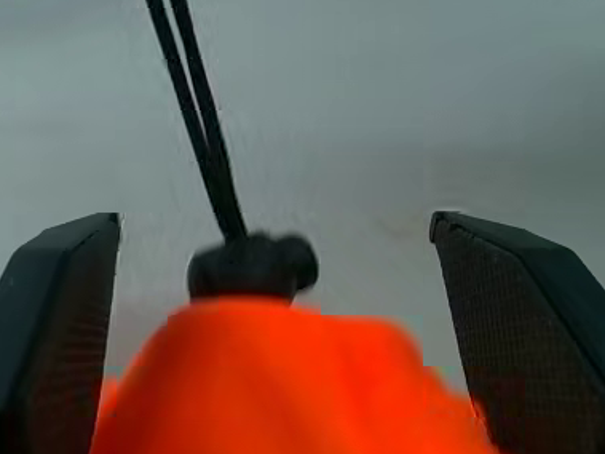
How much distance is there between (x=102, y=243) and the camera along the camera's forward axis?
0.081 metres

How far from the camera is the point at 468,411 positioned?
0.090 metres

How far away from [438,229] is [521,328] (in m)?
0.023

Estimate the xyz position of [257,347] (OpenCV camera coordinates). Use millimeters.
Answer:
(-6, 16, 88)

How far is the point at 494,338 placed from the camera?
88 millimetres

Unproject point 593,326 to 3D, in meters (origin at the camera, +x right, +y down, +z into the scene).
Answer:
(0.030, 0.010, 0.071)

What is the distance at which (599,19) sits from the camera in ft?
0.810

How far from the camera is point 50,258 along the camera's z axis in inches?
2.86

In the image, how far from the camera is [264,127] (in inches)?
7.86

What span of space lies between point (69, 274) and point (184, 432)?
0.026 m

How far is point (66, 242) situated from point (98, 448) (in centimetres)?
2.8

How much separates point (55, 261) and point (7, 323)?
1.1cm

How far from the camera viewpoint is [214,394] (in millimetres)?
84

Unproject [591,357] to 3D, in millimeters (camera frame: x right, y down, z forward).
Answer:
(29, 13, 69)

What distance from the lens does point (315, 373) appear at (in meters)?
0.088

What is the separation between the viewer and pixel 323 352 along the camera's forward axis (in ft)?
0.298
